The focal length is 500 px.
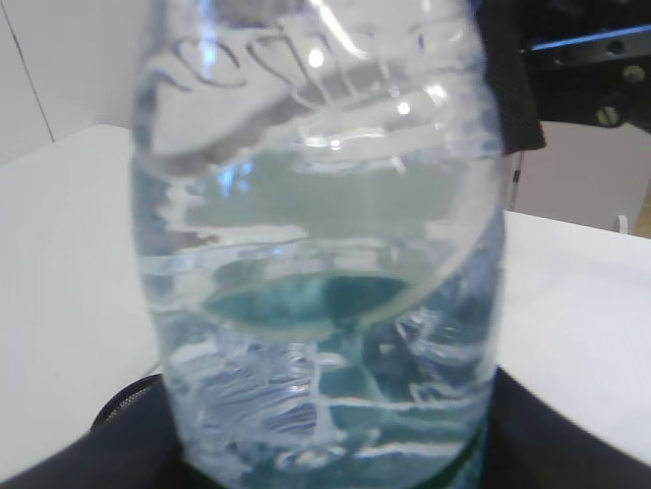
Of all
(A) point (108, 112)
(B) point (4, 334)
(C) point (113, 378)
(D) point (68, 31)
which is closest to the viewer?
(C) point (113, 378)

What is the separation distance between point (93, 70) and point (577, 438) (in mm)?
1147

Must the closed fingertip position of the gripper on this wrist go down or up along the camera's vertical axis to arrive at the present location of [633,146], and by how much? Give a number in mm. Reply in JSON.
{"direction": "up", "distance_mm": 277}

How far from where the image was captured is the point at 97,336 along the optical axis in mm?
551

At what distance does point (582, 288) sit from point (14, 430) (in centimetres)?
59.5

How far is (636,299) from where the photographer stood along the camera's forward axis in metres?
0.55

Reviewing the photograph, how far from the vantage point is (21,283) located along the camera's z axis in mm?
636

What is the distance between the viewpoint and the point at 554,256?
624 mm

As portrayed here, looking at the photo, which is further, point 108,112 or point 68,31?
point 108,112

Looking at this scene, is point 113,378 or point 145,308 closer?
point 113,378

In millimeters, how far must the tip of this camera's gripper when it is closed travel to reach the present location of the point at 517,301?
489

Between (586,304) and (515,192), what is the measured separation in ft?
4.11

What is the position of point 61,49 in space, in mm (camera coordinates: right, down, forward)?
(-508, -341, 966)

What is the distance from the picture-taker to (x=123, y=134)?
3.373 ft

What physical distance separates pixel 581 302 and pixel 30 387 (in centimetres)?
58.0

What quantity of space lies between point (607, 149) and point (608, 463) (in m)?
1.72

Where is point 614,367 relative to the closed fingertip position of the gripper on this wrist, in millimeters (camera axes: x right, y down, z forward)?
(271, 100, 358)

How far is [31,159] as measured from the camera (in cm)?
94.6

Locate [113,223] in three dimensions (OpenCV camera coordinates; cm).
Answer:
(-31.6, -0.6, 74.4)

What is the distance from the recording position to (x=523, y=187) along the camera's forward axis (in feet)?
5.66

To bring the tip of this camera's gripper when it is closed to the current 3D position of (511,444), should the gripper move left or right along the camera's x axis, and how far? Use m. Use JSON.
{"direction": "right", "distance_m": 0.024}

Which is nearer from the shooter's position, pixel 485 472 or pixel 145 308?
pixel 485 472

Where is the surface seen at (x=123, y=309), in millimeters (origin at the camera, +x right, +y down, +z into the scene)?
(-236, 94, 585)

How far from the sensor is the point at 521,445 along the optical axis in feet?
0.23

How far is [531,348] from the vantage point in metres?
0.50

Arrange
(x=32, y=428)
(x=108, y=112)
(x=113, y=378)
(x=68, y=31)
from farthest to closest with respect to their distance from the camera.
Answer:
(x=108, y=112) > (x=68, y=31) > (x=113, y=378) > (x=32, y=428)

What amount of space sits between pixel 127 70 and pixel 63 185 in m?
0.37
